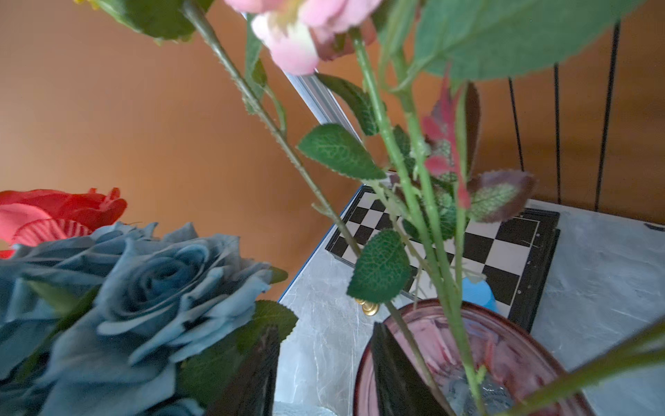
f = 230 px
gripper lateral delta to the chessboard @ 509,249 = right 22.3 centimetres
fingertip plane to the chessboard = 17.0 centimetres
the pink-tinted ribbed vase side-to-side offset relative to the gripper = right 8.9 centimetres
claw tip to the leafy green stem @ 197,19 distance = 14.4 centimetres
